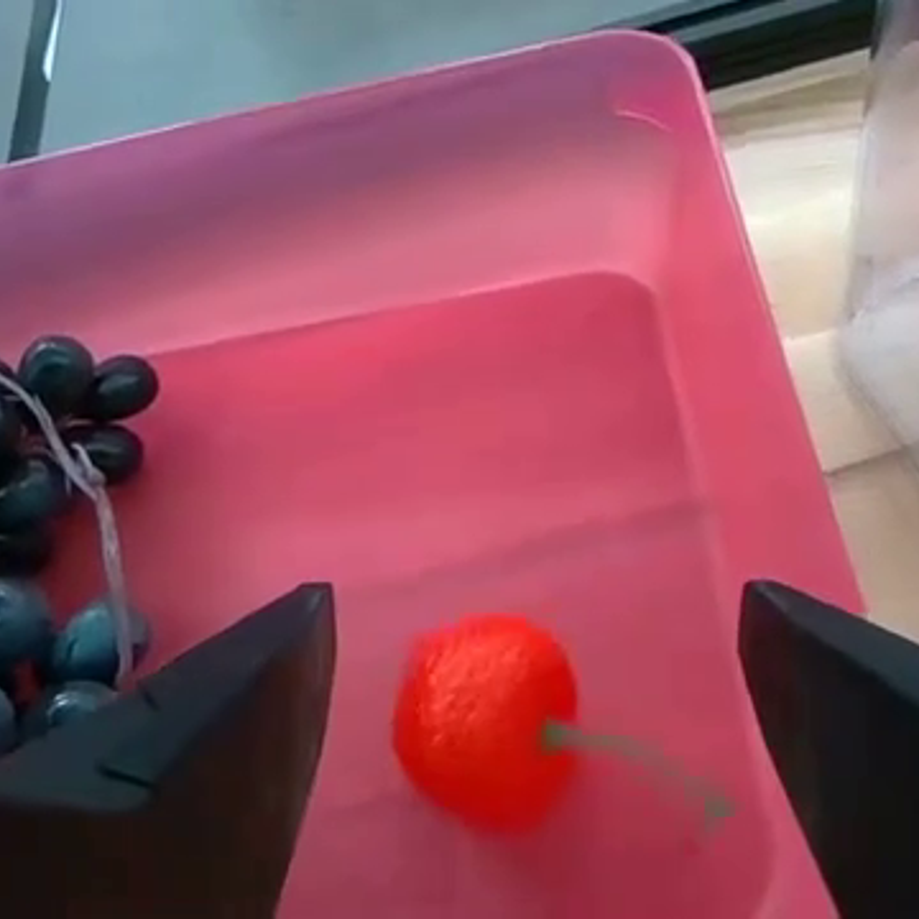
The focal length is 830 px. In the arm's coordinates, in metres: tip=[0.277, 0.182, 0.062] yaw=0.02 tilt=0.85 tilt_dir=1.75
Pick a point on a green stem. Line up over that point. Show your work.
Green stem: at (634, 751)
Where the gripper would land: (573, 704)
Gap right in the picture ≈ 0.011 m
Gap up in the picture ≈ -0.005 m
Picture right, in the arm's axes = (cos(yaw), sin(yaw)) = (cos(0.02), sin(0.02)) = (1.000, 0.020)
Picture up, in the arm's axes = (-sin(yaw), cos(yaw)) = (-0.020, 1.000)
Move = gap right · picture right + gap up · picture up = 0.011 · (1.000, 0.020) + (-0.005) · (-0.020, 1.000) = (0.011, -0.005) m
New position = tip + move = (0.277, 0.182) + (0.011, -0.005) = (0.288, 0.177) m
Length of the move = √(0.011² + (-0.005)²) = 0.012 m
Already lined up (within 0.02 m)? 0.012 < 0.02, so yes
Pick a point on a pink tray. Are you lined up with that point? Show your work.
Pink tray: at (407, 208)
Where the gripper would land: (573, 704)
Gap right in the picture ≈ -0.035 m
Gap up in the picture ≈ 0.130 m
Picture right, in the arm's axes = (cos(yaw), sin(yaw)) = (cos(0.02), sin(0.02)) = (1.000, 0.020)
Picture up, in the arm's axes = (-sin(yaw), cos(yaw)) = (-0.020, 1.000)
Move = gap right · picture right + gap up · picture up = -0.035 · (1.000, 0.020) + 0.130 · (-0.020, 1.000) = (-0.038, 0.129) m
New position = tip + move = (0.277, 0.182) + (-0.038, 0.129) = (0.239, 0.311) m
Length of the move = √((-0.038)² + 0.129²) = 0.134 m
Lined up (within 0.02 m)? 0.134 ≥ 0.02, so no
